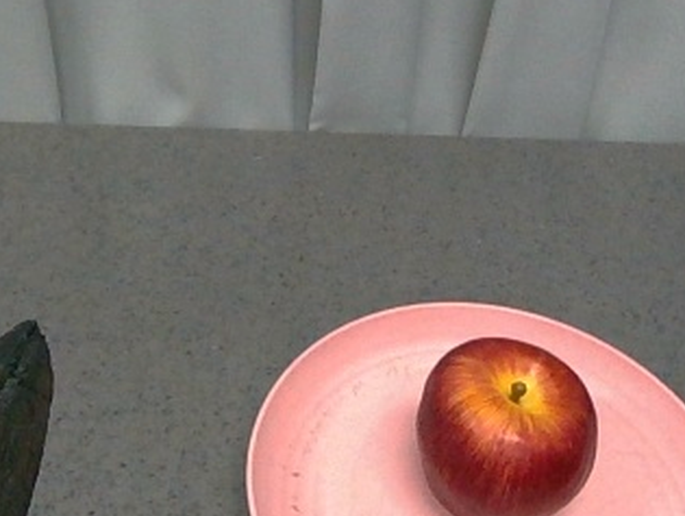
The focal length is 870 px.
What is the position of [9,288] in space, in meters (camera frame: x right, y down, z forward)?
(-0.202, 0.018, 0.524)

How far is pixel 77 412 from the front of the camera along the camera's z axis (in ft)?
1.477

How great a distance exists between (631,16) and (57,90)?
1.486 ft

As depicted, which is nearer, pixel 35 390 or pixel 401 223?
pixel 35 390

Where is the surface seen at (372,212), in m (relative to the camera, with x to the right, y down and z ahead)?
(0.021, -0.033, 0.612)

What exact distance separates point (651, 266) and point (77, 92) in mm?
452

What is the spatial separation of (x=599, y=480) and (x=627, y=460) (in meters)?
0.020

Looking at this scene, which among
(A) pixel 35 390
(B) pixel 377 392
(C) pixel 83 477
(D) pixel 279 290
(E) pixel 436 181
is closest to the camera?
(A) pixel 35 390

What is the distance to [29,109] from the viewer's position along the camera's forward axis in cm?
68.2

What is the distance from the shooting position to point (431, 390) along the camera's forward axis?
0.392 meters

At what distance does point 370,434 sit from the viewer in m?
0.442

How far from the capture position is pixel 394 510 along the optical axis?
40.8cm

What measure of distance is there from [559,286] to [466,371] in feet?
0.656

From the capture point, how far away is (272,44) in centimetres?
65.2

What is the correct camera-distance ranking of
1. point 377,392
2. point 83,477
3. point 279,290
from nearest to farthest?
1. point 83,477
2. point 377,392
3. point 279,290

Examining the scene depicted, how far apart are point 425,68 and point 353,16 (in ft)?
0.257

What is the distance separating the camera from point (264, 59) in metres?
0.660

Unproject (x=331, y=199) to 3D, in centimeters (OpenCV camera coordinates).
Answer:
(-0.8, -4.3, 62.0)

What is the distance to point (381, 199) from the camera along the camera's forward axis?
24.61 inches

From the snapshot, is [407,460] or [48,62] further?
[48,62]

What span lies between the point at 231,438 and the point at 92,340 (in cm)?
10.8

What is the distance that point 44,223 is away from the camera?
57.7 centimetres
